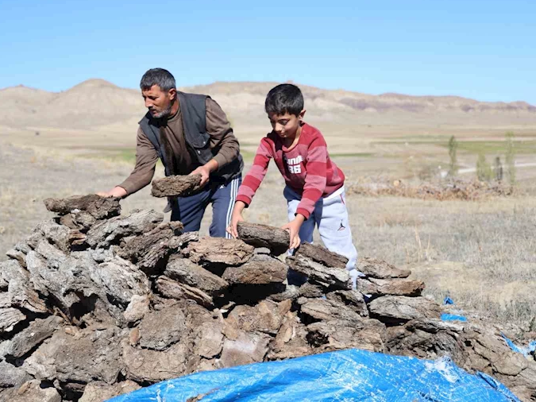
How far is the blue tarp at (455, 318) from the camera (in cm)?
421.9
